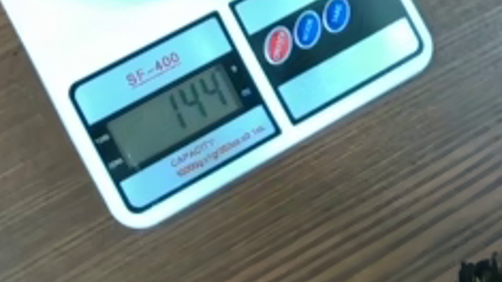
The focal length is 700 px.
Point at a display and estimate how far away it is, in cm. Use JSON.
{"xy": [195, 103], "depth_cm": 27.3}
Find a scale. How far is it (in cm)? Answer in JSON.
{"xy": [206, 60], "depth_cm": 27.6}
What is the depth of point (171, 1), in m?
0.278
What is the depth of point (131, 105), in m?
0.269
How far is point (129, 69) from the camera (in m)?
0.271
